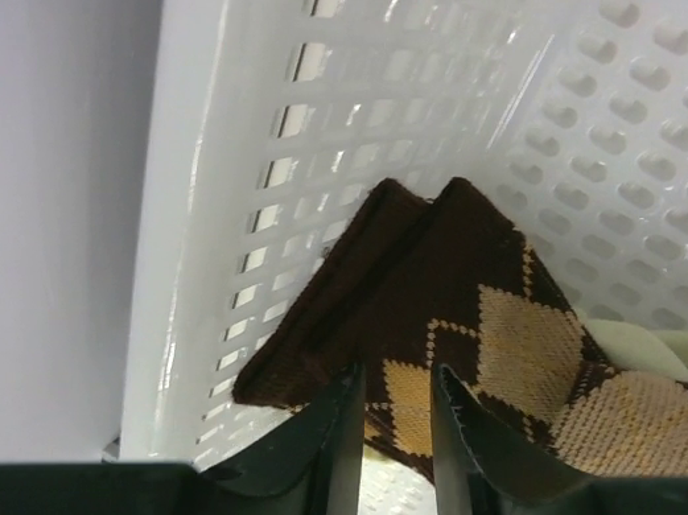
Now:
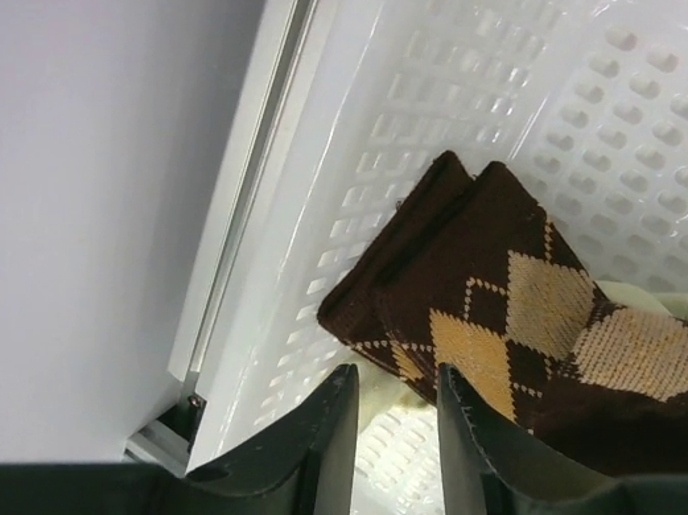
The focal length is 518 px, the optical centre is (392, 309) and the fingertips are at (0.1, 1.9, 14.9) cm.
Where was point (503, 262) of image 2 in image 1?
[473, 298]
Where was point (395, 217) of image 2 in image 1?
[322, 267]
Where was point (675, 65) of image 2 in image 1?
out of view
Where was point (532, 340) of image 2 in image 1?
[509, 394]
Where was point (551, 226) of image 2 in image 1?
[531, 254]
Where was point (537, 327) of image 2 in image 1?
[514, 379]
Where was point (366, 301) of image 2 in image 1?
[294, 369]
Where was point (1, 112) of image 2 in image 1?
out of view
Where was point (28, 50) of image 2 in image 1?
out of view
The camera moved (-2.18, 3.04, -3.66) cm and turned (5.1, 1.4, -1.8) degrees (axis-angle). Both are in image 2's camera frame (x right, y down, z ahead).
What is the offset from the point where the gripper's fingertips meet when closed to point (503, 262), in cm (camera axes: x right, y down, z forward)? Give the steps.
Same point in image 1: (473, 298)
Lens distortion: small
With the camera's turn undone = (473, 298) rotated by (-5.1, -1.4, 1.8) degrees = (460, 346)
Shift in y = 346 - 262 = 84 px
Pixels from centre = 346 - 309 = 37 px
Depth = (focal length · move down - pixels from centre · move ahead) / shift = (518 · 3.04 - 37 · (-3.66)) / 84 = (1574.72 - (-135.42)) / 84 = 1710.14 / 84 = 20.4 cm
Right of the camera = (x - centre x) · depth / focal length = (503 - 392) · 20.4 / 518 = 4.4 cm
Down from the camera = (y - centre y) · depth / focal length = (262 - 309) · 20.4 / 518 = -1.9 cm
Offset = (right, down, depth) - fingertips = (4.4, -1.9, 20.4) - (0.1, 1.9, 14.9) = (4.3, -3.8, 5.5) cm
Between the fingers? no
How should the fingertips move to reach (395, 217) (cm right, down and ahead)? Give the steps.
Same point in image 1: (322, 267)
Lens distortion: small
With the camera's turn undone = (322, 267) rotated by (-5.1, -1.4, 1.8) degrees = (310, 311)
Shift in y = 311 - 217 = 94 px
Pixels from centre = 311 - 309 = 2 px
Depth = (focal length · move down - pixels from centre · move ahead) / shift = (518 · 3.04 - 2 · (-3.66)) / 94 = (1574.72 - (-7.32)) / 94 = 1582.04 / 94 = 16.8 cm
Right of the camera = (x - centre x) · depth / focal length = (395 - 392) · 16.8 / 518 = 0.1 cm
Down from the camera = (y - centre y) · depth / focal length = (217 - 309) · 16.8 / 518 = -3.0 cm
Offset = (right, down, depth) - fingertips = (0.1, -3.0, 16.8) - (0.1, 1.9, 14.9) = (0.0, -4.9, 1.9) cm
Between the fingers? no
